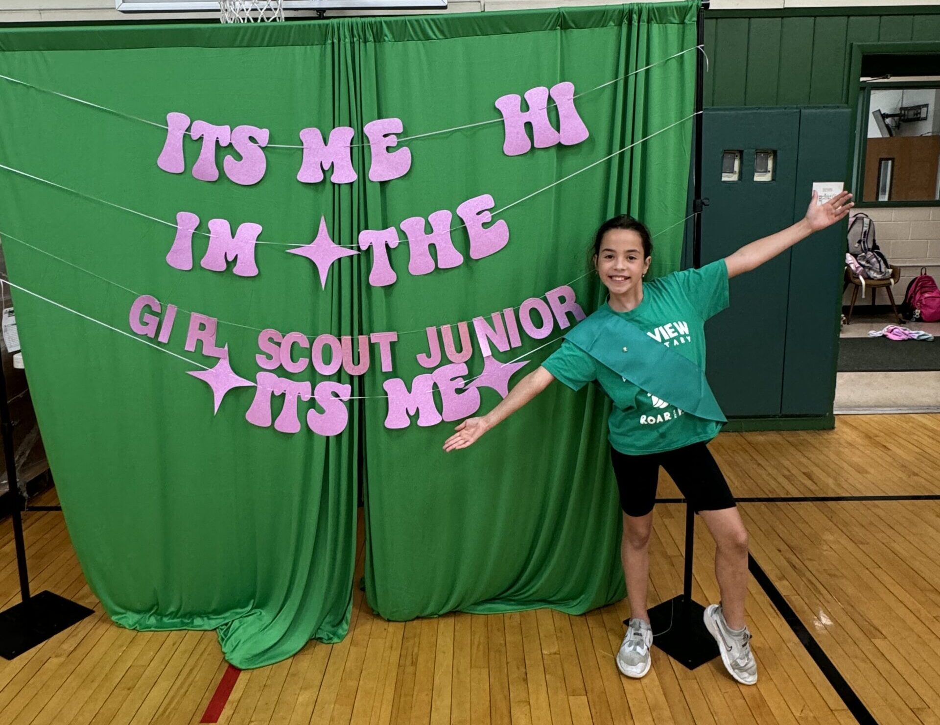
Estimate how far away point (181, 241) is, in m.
2.316
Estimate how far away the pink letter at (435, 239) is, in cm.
231.1
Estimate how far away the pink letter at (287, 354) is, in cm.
238.1
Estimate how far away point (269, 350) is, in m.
2.377
